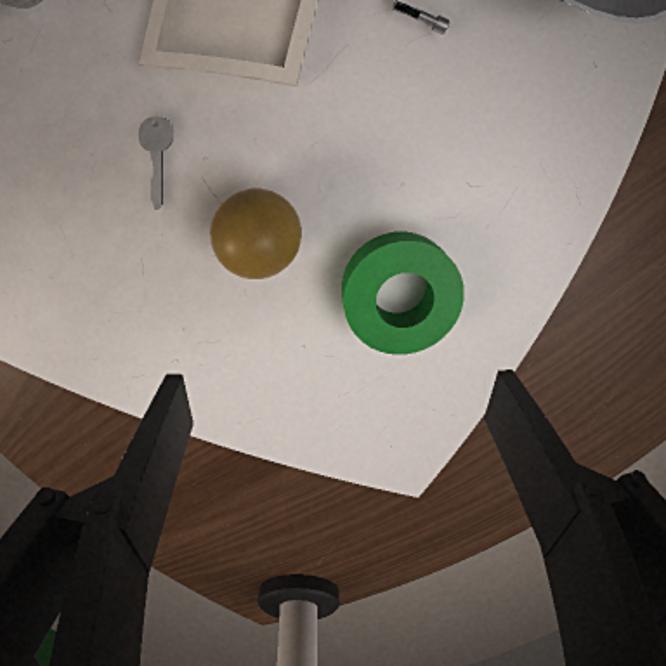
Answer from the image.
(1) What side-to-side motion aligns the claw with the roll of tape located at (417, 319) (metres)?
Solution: 0.050 right
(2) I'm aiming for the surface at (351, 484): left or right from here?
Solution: right
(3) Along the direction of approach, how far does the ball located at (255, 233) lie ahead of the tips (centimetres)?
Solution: 7.6
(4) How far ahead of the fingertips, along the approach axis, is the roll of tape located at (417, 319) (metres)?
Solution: 0.102
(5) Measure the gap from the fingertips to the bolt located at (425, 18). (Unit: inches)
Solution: 7.2
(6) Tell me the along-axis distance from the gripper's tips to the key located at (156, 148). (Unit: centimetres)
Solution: 11.8
